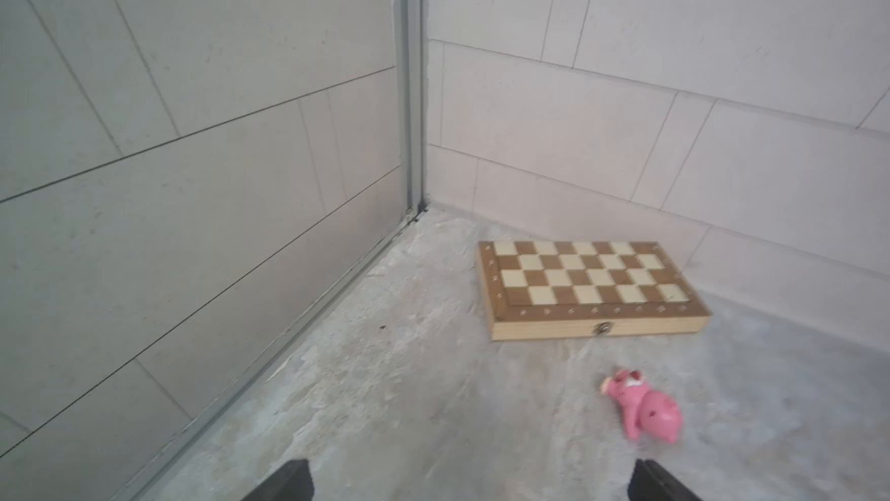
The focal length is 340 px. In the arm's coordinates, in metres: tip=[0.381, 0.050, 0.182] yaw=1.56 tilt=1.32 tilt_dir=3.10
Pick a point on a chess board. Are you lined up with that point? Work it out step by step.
Chess board: pixel (584, 285)
Spot straight below the gripper: below the image
Offset right in the image: about 0.143 m
Offset up in the image: about 0.242 m
Image right, in the arm's axes = (cos(yaw), sin(yaw)) = (cos(1.56), sin(1.56)) = (0.011, 1.000)
Image up, in the arm's axes = (-sin(yaw), cos(yaw)) = (-1.000, 0.011)
Move = offset right * image right + offset up * image up = 0.143 * (0.011, 1.000) + 0.242 * (-1.000, 0.011) = (-0.240, 0.146) m
Goal = tip + move = (0.381, 0.050) + (-0.240, 0.146) = (0.141, 0.196) m
Distance to move = sqrt((-0.240)^2 + 0.146^2) = 0.281 m
Lined up (within 0.02 m)? 0.281 >= 0.02, so no
